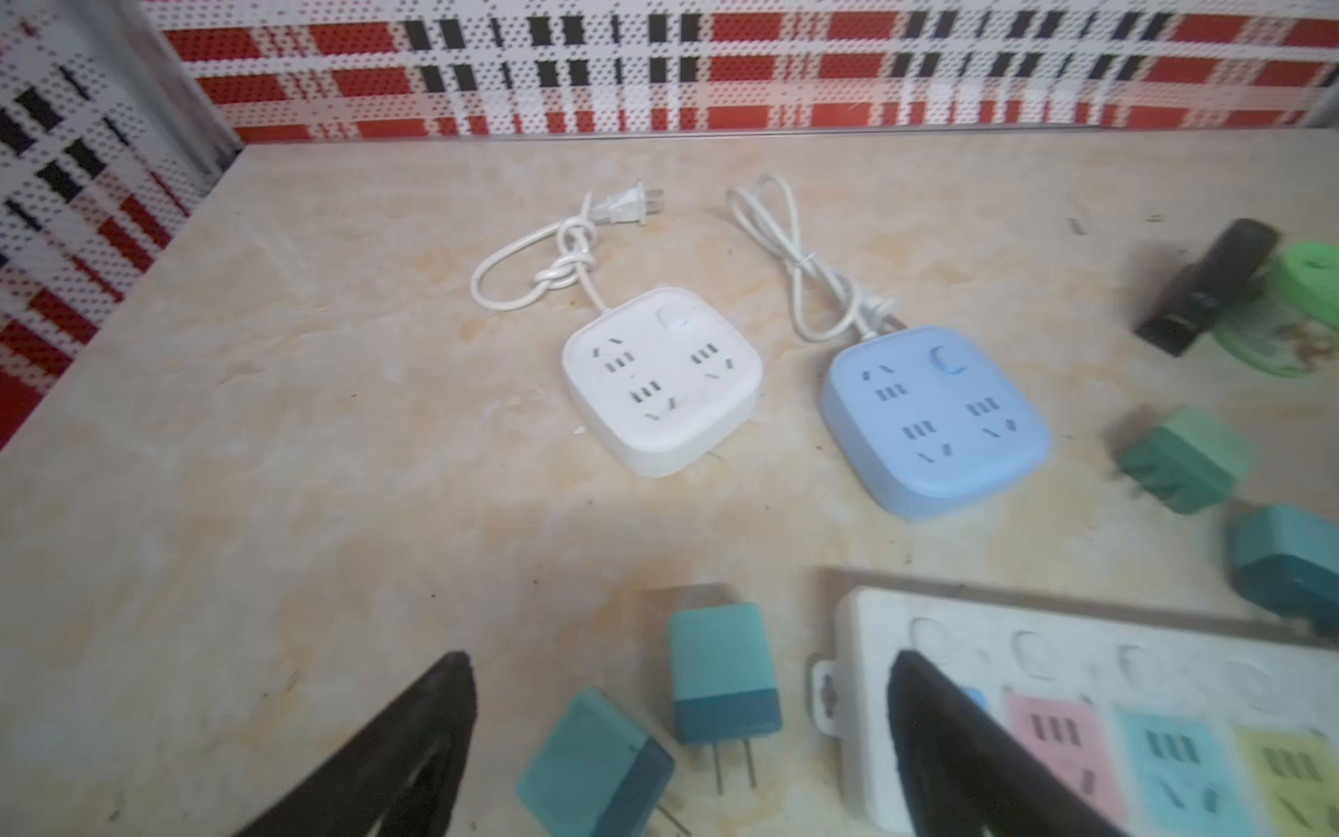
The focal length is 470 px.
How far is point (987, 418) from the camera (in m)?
0.253
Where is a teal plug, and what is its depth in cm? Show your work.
Location: (1188, 460)
Edges: (1158, 497), (1218, 420)
Apparent size = sqrt((1218 - 1158)^2 + (497 - 420)^2) = 98 px
True size: about 5.3 cm
Depth = focal length * true size / apparent size = 470 * 5.3 / 98 = 25.4 cm
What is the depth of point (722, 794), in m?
0.187
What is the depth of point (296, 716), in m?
0.200
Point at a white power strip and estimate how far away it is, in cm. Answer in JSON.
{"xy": [662, 370], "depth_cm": 26.6}
